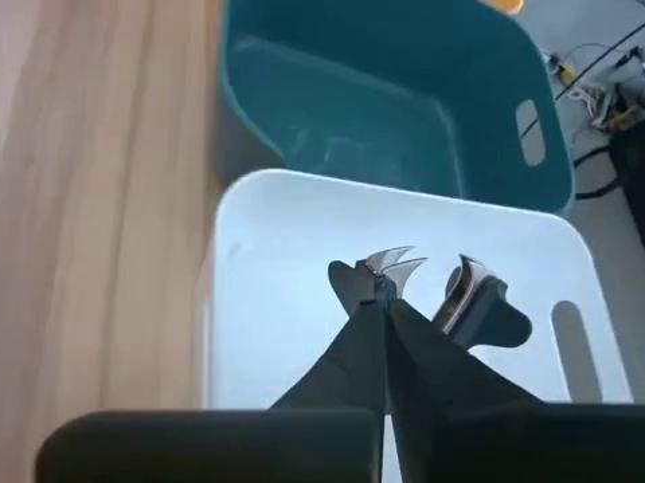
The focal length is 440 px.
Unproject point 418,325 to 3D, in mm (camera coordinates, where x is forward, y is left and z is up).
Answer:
(88, -20, -17)

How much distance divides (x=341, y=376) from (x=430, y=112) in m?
0.29

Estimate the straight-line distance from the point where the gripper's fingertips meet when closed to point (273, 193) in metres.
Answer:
0.07

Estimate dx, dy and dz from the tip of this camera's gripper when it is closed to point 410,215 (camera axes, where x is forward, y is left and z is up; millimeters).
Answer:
(88, -25, 31)

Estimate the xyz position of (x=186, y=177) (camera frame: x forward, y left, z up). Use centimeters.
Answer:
(23.5, 7.2, 3.4)

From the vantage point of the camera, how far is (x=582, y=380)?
0.22 m

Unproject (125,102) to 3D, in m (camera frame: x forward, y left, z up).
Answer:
(0.235, 0.104, 0.074)

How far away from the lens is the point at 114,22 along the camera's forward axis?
0.25 metres

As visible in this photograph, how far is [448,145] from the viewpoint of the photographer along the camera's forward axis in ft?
1.05

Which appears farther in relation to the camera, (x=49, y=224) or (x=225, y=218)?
(x=49, y=224)

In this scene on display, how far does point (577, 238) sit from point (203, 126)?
213mm

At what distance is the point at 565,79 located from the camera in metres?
2.18

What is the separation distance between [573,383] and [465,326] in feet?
0.45

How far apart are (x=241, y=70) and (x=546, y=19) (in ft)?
8.82

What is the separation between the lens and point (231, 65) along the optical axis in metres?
0.27

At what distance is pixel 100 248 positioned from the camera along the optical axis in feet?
0.67

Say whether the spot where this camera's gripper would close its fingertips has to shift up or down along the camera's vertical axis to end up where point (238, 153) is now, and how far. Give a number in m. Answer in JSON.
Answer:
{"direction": "up", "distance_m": 0.057}

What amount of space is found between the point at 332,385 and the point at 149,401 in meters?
0.16

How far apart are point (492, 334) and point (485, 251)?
11.5 centimetres

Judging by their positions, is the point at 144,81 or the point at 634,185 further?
the point at 634,185

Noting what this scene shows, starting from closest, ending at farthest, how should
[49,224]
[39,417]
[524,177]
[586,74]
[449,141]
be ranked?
[39,417], [49,224], [524,177], [449,141], [586,74]

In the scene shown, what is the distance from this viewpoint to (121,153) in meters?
0.23

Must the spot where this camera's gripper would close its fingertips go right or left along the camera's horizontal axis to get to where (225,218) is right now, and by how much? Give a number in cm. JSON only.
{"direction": "left", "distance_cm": 4.8}

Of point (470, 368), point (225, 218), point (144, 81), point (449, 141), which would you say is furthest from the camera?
point (449, 141)

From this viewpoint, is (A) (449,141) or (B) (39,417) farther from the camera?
(A) (449,141)

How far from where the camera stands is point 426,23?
0.27m

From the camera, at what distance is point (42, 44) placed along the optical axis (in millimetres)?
226
